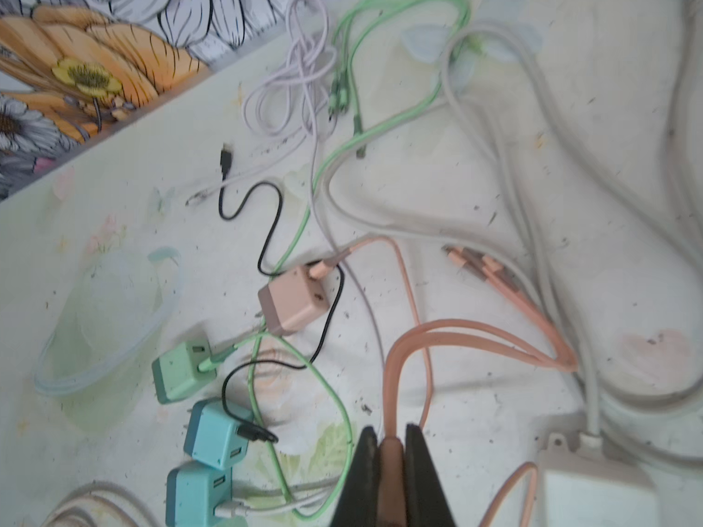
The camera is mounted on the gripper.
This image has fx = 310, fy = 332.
Operator: Is the breadth of the teal charger cube near x=217, y=447 smaller than 100 millimetres? Answer yes or no.
Robot: yes
